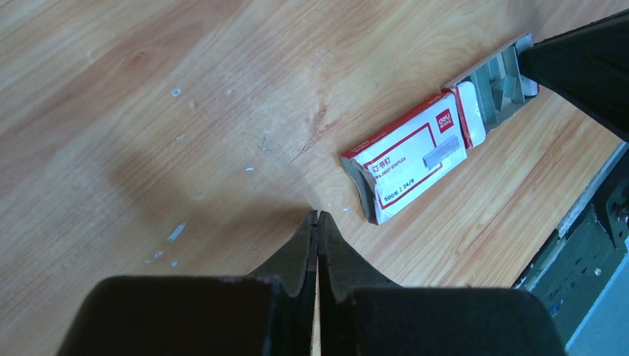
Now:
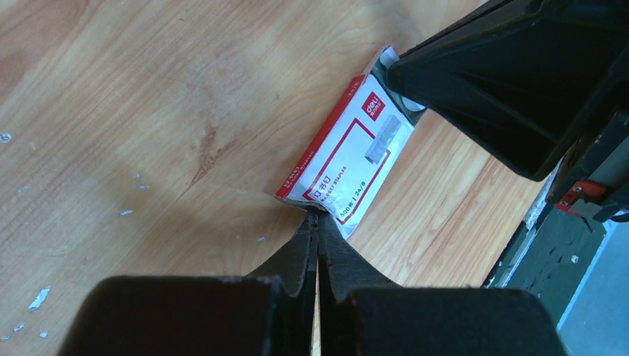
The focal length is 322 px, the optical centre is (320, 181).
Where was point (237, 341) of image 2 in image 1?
on the gripper
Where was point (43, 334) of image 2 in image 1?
[173, 264]
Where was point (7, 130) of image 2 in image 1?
[178, 86]
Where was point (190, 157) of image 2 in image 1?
[304, 129]
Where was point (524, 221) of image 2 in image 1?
[556, 229]
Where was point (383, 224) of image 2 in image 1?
[441, 212]
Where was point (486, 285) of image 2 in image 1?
[517, 284]
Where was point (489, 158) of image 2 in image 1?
[535, 166]
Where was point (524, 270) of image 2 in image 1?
[551, 275]
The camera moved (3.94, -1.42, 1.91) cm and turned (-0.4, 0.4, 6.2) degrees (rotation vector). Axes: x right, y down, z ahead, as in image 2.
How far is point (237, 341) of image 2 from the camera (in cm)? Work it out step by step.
In image 1: it moves with the camera, so can't triangulate
Estimated depth: about 3.0 cm
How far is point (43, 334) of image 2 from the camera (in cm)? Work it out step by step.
In image 1: (173, 264)
Lens distortion: small
With the camera's turn undone = (173, 264) rotated by (0.4, -0.4, -6.2) degrees = (180, 277)
Parallax in x = 180 - 43 = 137 px
Pixels from centre = 180 - 320 = -140 px
Depth = (focal length * move right - pixels from centre * move ahead) / parallax = (322 * 3.94 - (-140) * 1.91) / 137 = (1268.68 - (-267.4)) / 137 = 1536.08 / 137 = 11.2 cm
